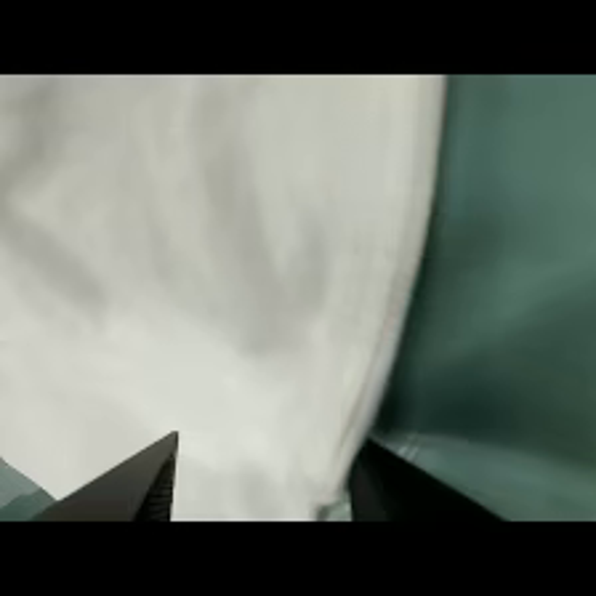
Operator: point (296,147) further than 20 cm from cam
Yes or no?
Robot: no
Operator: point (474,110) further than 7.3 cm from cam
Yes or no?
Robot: yes
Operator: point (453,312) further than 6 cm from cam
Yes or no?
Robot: yes
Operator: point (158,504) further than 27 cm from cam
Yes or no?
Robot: no
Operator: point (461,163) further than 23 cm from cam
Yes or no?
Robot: no
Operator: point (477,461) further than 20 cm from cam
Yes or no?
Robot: no
